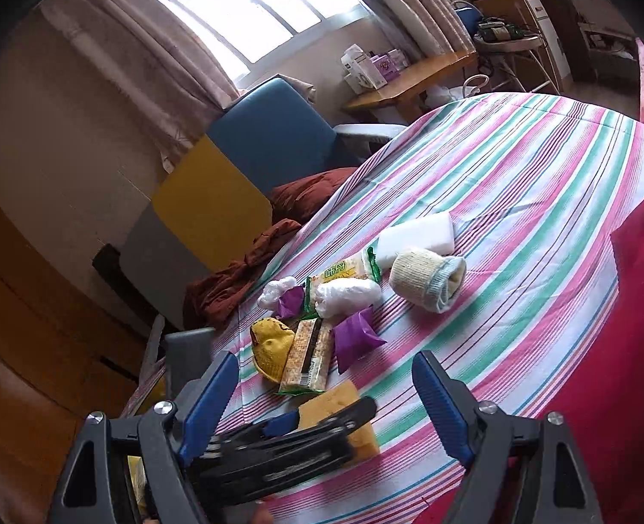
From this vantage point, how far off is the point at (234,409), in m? 0.314
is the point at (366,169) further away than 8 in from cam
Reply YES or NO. YES
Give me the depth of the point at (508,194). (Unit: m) 0.257
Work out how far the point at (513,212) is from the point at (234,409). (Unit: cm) 43.9
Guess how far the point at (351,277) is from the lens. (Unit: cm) 32.2
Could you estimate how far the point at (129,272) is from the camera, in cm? 102.6
